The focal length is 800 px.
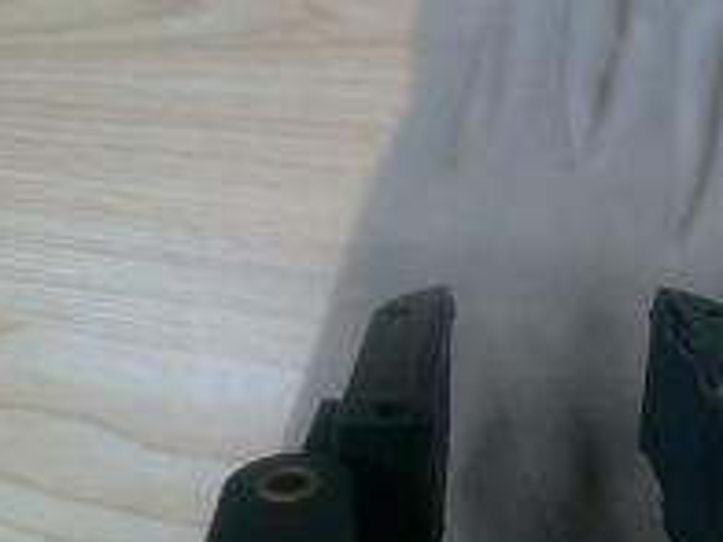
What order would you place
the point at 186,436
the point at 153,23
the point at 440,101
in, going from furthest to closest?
1. the point at 153,23
2. the point at 440,101
3. the point at 186,436

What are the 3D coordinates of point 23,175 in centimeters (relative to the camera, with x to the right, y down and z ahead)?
(-7.3, -2.1, 19.0)

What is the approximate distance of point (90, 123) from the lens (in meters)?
0.20

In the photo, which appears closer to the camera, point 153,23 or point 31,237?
point 31,237

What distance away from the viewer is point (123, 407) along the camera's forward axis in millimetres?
153

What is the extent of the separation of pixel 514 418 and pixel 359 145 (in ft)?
0.27

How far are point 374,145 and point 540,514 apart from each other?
9.7cm

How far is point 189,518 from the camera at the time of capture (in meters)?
0.14

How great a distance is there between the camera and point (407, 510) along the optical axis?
0.07 metres

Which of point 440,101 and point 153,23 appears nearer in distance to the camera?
point 440,101

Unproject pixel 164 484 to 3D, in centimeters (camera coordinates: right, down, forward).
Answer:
(-3.3, 3.7, 14.3)

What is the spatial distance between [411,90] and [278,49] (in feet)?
0.12

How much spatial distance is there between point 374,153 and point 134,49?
71mm

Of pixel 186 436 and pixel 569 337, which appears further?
pixel 186 436

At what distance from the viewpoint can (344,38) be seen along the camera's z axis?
197 millimetres

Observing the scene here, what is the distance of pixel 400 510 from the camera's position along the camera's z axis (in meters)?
0.07

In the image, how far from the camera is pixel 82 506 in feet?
0.47

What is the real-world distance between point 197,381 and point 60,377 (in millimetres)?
27

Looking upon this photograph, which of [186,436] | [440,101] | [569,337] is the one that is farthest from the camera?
[440,101]

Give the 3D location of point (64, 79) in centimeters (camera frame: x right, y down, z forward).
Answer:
(-6.9, -4.5, 20.5)

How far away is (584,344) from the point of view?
0.12m

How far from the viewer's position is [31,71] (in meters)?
0.21
